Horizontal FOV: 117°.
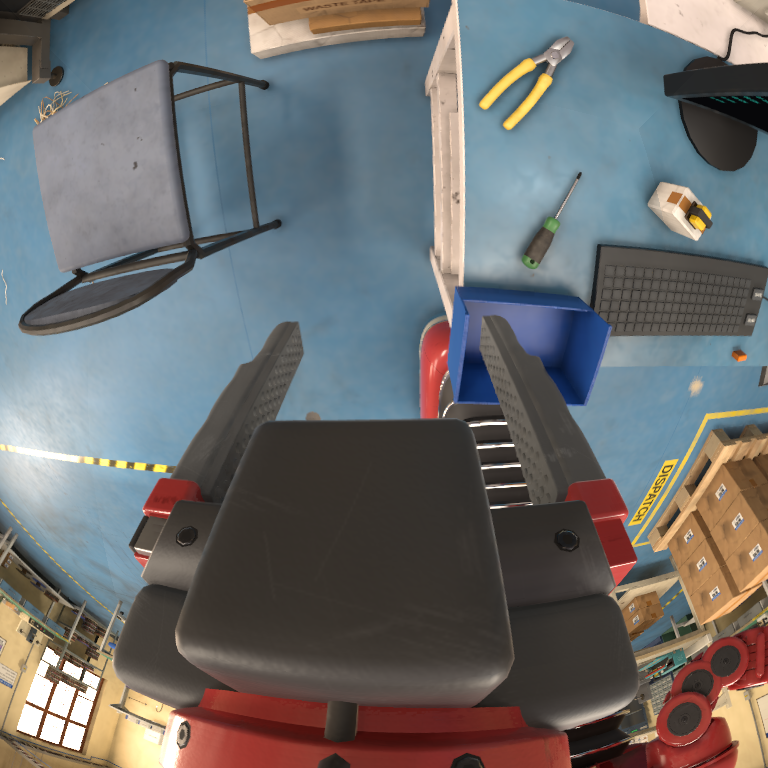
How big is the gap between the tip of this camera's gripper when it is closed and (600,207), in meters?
0.48

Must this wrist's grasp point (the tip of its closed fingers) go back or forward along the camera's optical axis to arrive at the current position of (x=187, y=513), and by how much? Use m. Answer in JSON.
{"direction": "back", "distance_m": 0.104}

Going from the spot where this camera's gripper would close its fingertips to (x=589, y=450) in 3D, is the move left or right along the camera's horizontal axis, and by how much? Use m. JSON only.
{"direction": "right", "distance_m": 0.050}

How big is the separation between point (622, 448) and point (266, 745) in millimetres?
2014

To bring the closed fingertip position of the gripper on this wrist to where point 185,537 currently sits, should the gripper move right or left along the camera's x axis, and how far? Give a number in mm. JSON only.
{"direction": "left", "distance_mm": 39}

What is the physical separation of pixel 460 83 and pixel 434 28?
76.6 centimetres

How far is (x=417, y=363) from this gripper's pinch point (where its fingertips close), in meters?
1.24

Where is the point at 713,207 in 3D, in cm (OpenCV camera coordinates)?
(54.8, -29.4, 40.7)

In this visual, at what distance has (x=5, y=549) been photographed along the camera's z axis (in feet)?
8.74

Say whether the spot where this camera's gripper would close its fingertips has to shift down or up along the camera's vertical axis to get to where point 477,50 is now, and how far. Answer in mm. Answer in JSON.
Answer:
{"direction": "up", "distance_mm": 404}

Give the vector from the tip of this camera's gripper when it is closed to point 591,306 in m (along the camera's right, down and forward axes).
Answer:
(0.322, -0.099, 0.354)

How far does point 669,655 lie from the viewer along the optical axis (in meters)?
1.68

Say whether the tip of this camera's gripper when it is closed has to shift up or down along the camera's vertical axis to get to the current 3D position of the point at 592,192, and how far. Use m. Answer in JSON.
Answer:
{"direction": "up", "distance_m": 0.250}

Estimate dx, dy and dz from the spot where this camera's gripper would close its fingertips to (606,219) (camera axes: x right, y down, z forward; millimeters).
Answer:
(324, -219, 284)

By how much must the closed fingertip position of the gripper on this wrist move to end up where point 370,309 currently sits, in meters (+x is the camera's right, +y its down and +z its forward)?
(-0.049, -0.235, 1.116)

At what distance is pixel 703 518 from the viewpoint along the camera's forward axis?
5.199ft

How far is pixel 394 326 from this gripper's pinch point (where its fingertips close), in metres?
1.16

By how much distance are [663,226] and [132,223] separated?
3.019 ft

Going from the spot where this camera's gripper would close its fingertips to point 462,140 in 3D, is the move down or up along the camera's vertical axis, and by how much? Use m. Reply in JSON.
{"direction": "up", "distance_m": 0.297}

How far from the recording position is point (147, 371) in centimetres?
145.9
